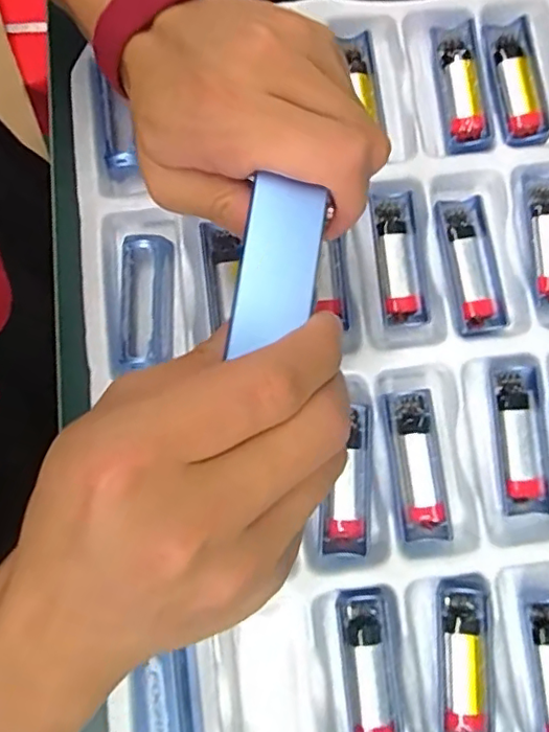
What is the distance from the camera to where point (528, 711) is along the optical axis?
0.321 metres

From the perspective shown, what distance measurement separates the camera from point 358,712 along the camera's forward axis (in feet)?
1.058

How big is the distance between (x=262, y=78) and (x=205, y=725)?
32.5cm

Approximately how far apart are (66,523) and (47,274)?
24.6cm

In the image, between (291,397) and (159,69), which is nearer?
(291,397)

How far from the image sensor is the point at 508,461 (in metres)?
0.329

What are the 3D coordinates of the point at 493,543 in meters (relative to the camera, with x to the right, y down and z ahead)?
(0.119, 0.093, 0.326)

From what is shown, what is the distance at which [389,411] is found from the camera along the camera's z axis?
0.337 meters

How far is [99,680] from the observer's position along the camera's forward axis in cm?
19.8

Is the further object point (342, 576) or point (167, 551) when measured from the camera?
point (342, 576)

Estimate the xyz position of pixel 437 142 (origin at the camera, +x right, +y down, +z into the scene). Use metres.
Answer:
(0.105, -0.144, 0.359)

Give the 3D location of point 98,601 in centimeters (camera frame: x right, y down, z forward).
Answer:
(-4.6, 6.1, 17.1)

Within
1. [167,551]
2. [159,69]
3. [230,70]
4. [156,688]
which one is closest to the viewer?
[167,551]

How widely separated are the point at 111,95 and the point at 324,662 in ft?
1.140

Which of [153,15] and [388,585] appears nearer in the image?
[153,15]

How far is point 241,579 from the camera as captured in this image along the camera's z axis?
0.548 feet

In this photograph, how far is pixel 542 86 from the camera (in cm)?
34.0

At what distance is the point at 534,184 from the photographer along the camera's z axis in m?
0.338

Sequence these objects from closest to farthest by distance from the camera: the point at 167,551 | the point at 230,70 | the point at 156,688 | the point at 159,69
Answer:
the point at 167,551 → the point at 230,70 → the point at 159,69 → the point at 156,688

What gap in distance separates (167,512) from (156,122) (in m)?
0.124

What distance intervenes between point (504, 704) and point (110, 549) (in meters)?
0.267

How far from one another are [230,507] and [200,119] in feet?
0.373

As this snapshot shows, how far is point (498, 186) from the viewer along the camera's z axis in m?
0.344
